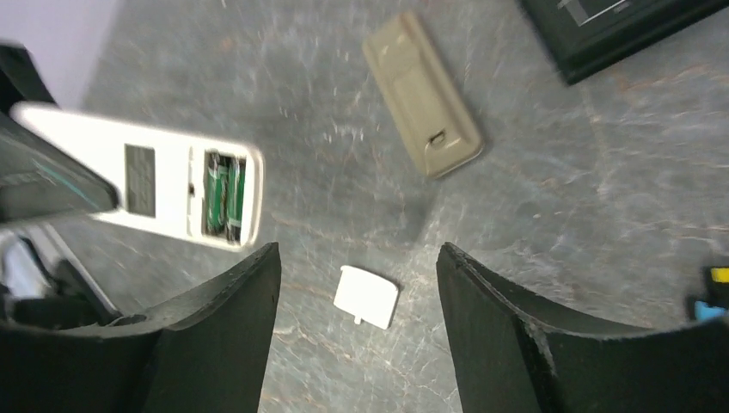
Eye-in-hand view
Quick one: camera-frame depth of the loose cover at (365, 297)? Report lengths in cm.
Maybe 28.3 centimetres.
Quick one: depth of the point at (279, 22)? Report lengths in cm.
Maybe 37.3 centimetres.
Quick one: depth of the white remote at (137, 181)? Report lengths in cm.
Maybe 18.3 centimetres.
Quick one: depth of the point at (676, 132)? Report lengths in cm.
Maybe 20.8 centimetres.
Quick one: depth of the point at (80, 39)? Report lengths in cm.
Maybe 58.3 centimetres.
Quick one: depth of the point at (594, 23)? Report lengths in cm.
Maybe 20.1 centimetres.
